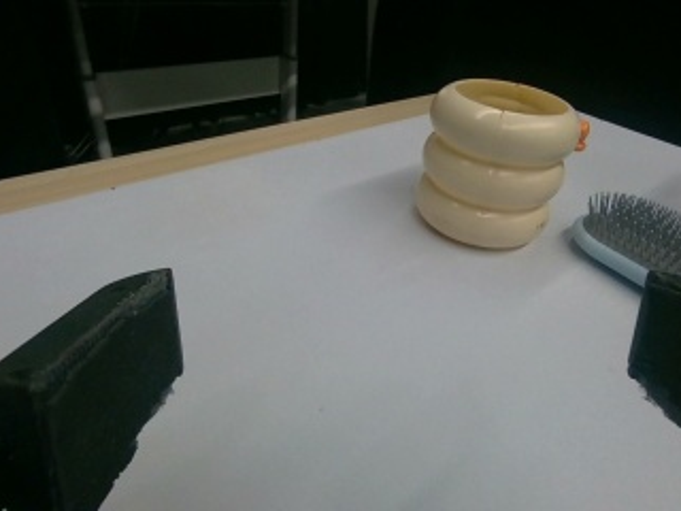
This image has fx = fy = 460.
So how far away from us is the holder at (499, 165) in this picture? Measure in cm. The z-distance from the camera to the holder at (499, 165) is 29.3 centimeters.
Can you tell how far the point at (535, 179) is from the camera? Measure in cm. Seen from the camera, the point at (535, 179) lies at a depth of 29.8 centimeters.
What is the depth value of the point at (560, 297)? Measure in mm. The point at (560, 297) is at a depth of 298 millimeters.
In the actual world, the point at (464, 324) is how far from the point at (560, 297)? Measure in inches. Measured point to point, the point at (464, 324) and the point at (560, 297) are 3.1 inches apart.
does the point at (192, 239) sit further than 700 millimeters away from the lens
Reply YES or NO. NO.
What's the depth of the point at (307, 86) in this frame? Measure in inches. Looking through the camera, the point at (307, 86) is about 91.4 inches away.
